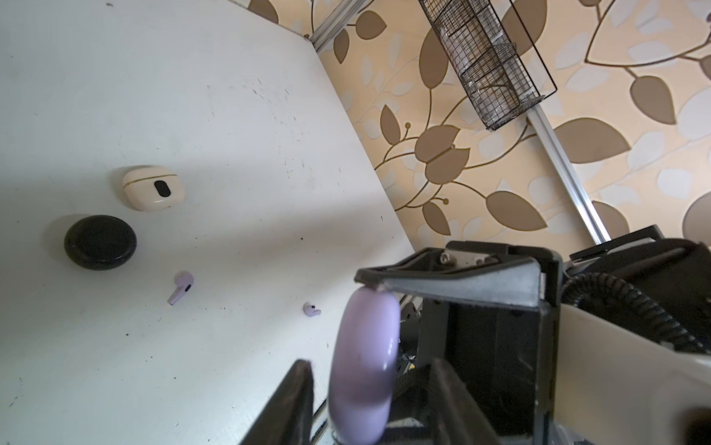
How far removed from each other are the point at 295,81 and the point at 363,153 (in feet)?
0.800

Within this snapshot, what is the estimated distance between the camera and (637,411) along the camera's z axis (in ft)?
0.302

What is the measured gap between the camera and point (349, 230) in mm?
599

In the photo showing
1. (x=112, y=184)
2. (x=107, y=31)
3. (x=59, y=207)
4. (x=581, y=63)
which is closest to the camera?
(x=59, y=207)

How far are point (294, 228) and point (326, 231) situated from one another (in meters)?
0.076

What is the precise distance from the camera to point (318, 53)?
0.892 metres

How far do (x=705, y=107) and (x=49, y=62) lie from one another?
101.0 centimetres

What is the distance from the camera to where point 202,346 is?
31.5 centimetres

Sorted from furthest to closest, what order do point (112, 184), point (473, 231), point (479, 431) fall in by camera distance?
point (473, 231) > point (112, 184) > point (479, 431)

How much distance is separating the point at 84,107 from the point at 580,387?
0.477 meters

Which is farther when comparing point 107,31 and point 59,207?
point 107,31

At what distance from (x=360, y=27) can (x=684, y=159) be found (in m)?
0.820

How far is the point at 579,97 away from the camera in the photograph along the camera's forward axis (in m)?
0.585

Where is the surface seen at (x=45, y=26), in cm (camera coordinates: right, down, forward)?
(-33.8, -20.1, 32.6)

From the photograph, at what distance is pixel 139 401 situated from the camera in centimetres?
26.3

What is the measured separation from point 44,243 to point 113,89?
0.191m

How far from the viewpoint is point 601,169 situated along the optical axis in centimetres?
59.0

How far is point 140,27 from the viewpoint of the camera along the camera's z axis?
0.414 meters

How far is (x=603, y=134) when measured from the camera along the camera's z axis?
0.577m

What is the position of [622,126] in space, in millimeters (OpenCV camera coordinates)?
(568, -192, 558)

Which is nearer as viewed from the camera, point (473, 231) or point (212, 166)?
point (212, 166)

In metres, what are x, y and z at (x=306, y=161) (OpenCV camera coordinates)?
(-0.099, -0.118, 0.580)

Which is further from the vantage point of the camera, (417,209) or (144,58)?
(417,209)
